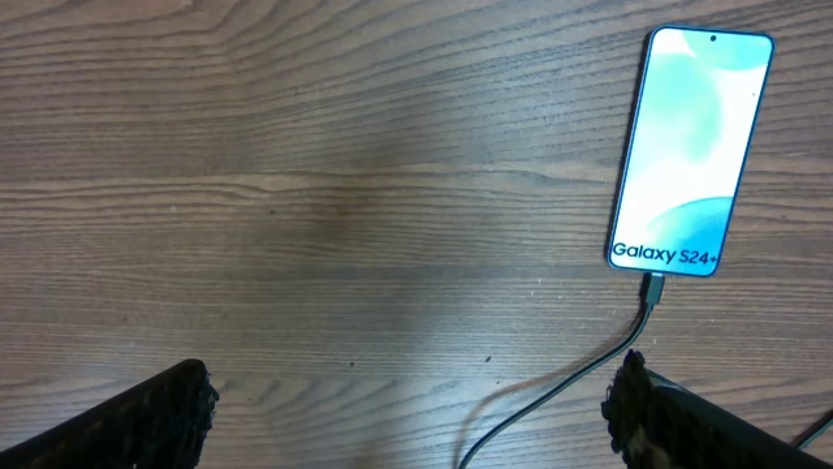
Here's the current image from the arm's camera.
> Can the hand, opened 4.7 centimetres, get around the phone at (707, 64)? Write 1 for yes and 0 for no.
0
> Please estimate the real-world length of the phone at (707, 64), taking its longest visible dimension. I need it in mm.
approximately 156 millimetres
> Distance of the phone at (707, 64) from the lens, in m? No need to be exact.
approximately 0.26 metres
